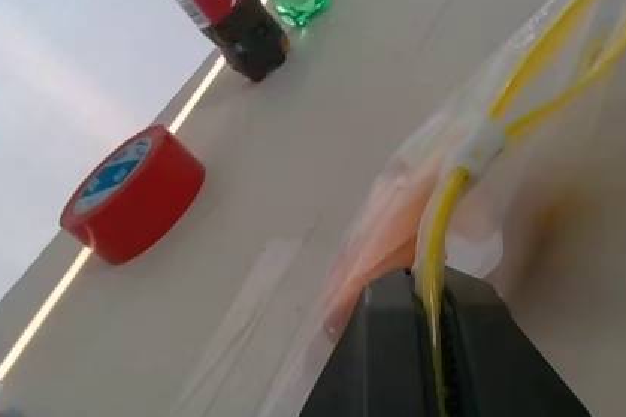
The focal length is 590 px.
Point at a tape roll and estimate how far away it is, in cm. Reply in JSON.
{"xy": [127, 204], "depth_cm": 41.4}
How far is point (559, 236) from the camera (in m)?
0.211
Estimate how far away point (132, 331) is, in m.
0.356
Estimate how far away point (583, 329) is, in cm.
18.1
